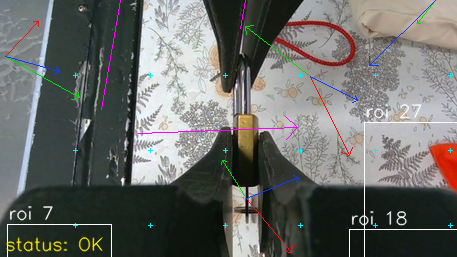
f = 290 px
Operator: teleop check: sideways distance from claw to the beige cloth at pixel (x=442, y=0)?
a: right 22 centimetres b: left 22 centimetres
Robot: a
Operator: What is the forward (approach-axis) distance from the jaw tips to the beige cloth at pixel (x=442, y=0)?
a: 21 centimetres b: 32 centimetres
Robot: a
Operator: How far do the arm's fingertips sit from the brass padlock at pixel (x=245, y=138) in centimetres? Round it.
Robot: 3 centimetres.
